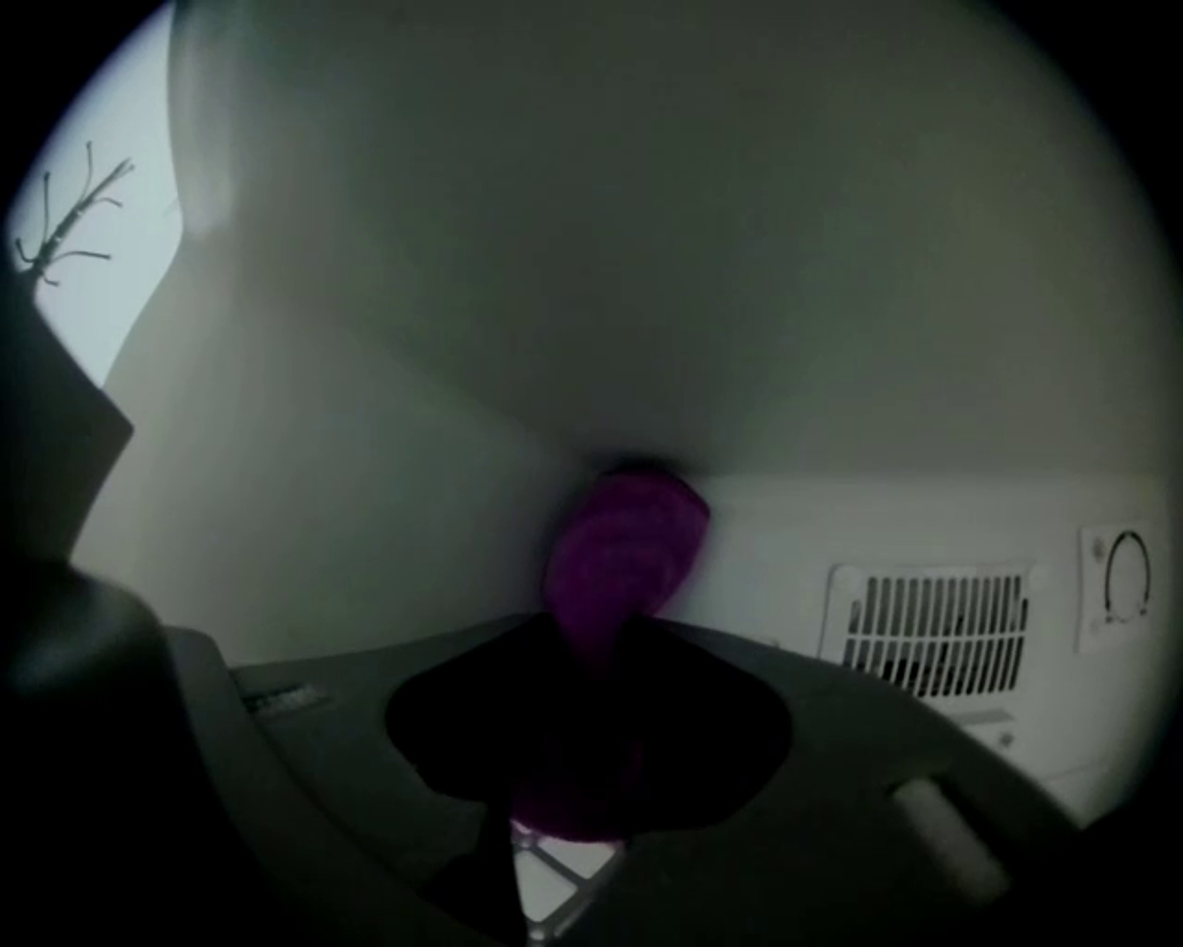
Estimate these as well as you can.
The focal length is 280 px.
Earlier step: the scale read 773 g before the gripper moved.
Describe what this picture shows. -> A dim wide-angle view shows a purple object among dark parts in front of pale surfaces, with a white slotted vent on the right and a dark branching shape against a bright area at the upper left.
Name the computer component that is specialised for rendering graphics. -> The GPU
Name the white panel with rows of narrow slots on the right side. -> A vent grille
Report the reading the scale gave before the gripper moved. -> The scale read 773 g.
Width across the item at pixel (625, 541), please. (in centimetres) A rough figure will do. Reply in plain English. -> Approximately 6 cm.
